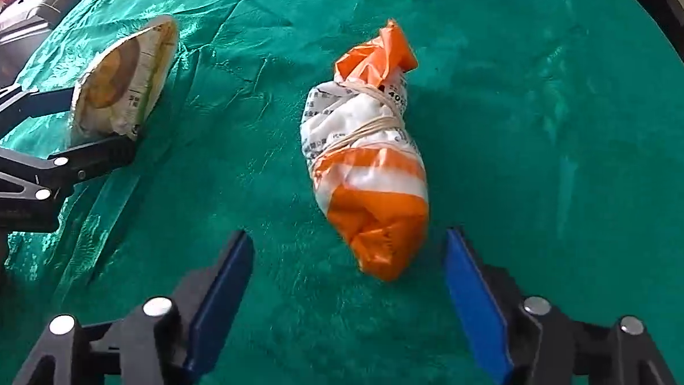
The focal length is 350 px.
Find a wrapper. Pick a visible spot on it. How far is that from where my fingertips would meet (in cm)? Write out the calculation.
Where the fingertips would meet: at (347, 250), depth ≈ 12.9 cm
Wrapper: at (366, 168), depth ≈ 11.6 cm
Ahead = object depth - fingertip depth = 11.6 - 12.9 = -1.3 cm
Right of the fingertips ≈ 0.6 cm
Down from the fingertips ≈ -3.1 cm
Straight-line distance = √(ahead² + right² + down²) = √((-1.3)² + 0.6² + (-3.1)²) = 3.4 cm
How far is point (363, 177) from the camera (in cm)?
11.5
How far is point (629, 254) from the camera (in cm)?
11.9
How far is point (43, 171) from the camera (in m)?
0.123
